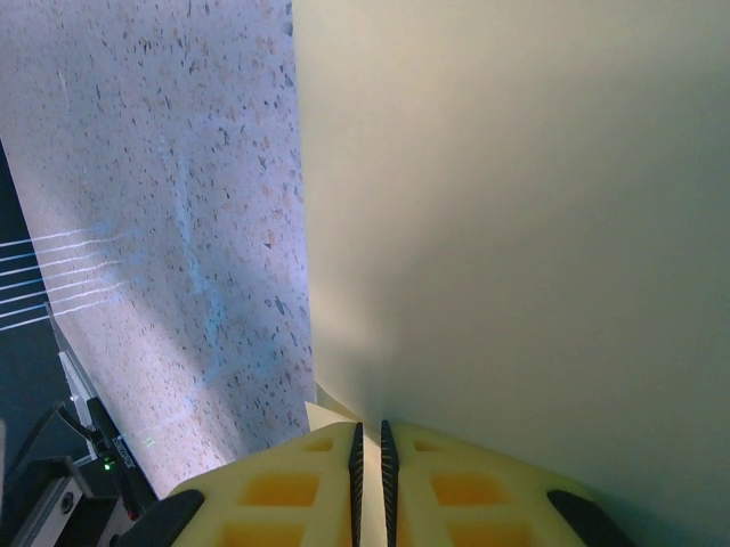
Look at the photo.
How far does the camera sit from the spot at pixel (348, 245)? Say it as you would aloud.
Nine centimetres
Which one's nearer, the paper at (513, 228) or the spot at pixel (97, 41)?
The paper at (513, 228)
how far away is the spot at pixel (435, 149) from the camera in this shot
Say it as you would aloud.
Seven centimetres
